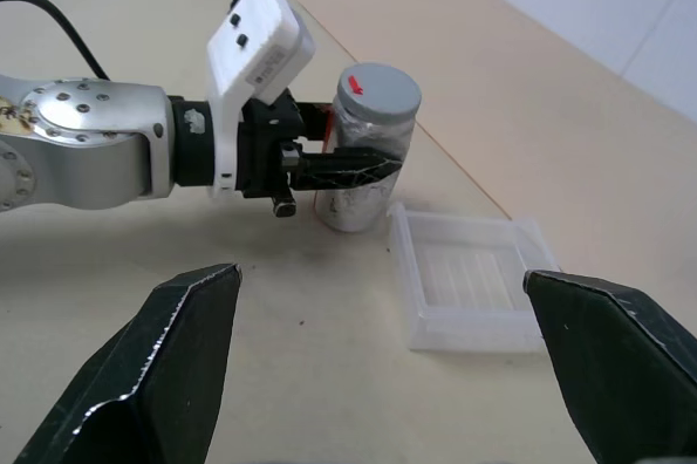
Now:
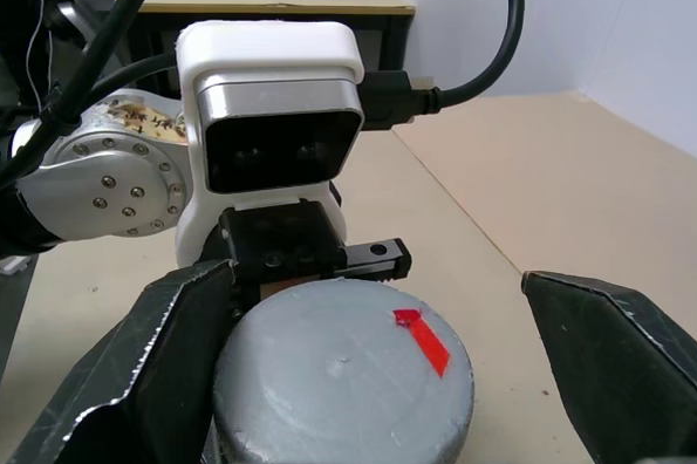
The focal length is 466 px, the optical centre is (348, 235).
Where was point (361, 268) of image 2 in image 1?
moved
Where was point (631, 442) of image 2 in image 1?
on the gripper
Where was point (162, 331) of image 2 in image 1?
on the gripper
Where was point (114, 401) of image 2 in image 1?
on the gripper
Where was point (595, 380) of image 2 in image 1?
on the gripper
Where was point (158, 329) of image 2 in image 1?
on the gripper
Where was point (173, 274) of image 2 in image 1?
on the gripper
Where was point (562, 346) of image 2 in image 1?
on the gripper
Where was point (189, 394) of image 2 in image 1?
on the gripper
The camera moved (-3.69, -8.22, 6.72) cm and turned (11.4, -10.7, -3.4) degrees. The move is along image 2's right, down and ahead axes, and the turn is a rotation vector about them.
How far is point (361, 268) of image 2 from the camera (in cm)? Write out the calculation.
Match in image 1: it moved, so can't triangulate
Estimated depth ≈ 16.1 cm
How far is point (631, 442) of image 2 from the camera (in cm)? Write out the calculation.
Match in image 1: it moves with the camera, so can't triangulate
Estimated depth ≈ 6.8 cm
